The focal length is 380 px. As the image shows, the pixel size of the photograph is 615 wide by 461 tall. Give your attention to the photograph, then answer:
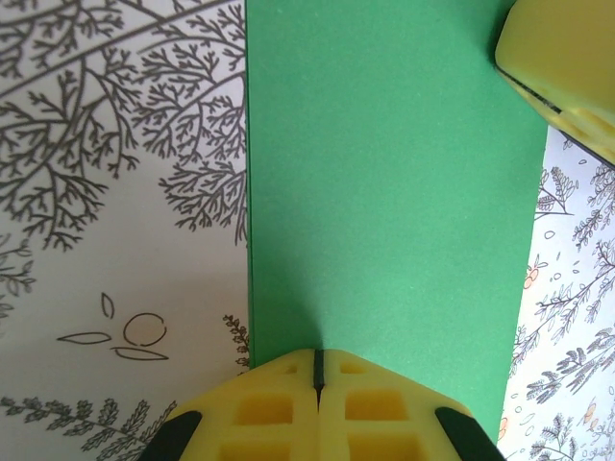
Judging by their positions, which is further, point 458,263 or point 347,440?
point 458,263

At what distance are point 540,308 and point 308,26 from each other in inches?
5.46

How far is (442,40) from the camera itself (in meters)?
0.084

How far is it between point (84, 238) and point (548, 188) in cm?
13.3

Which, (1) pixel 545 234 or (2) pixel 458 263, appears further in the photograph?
(1) pixel 545 234

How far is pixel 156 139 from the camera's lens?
61mm

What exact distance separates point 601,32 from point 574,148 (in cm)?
6.6

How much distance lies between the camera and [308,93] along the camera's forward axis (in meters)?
0.072

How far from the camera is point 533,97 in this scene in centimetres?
9.4

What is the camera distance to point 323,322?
9.1 cm

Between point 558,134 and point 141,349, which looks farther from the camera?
point 558,134

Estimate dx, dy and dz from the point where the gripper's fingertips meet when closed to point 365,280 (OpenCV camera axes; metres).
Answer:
(0.012, -0.022, 0.000)

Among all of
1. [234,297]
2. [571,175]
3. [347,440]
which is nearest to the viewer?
[347,440]

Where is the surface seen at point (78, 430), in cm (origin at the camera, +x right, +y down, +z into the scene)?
(-4.4, 3.8, 7.0)

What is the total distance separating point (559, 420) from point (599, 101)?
19.4 cm

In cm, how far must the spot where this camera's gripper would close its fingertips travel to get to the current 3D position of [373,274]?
2.7

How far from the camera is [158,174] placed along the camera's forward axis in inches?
2.49

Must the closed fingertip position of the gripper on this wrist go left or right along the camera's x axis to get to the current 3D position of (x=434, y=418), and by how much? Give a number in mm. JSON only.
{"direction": "right", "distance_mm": 18}

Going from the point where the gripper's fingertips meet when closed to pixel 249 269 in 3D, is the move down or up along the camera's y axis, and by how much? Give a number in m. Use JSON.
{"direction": "up", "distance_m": 0.026}

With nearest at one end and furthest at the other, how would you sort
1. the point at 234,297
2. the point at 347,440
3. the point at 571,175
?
the point at 347,440, the point at 234,297, the point at 571,175

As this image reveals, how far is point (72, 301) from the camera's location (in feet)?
0.205

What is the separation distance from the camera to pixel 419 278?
10.4cm

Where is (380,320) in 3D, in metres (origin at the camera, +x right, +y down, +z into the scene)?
(0.019, 0.024, 0.101)

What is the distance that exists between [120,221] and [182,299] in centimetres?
1.9

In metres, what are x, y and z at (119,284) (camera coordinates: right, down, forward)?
(-0.034, 0.009, 0.065)

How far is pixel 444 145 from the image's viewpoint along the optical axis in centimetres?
9.3

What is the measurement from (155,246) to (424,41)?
0.070 metres
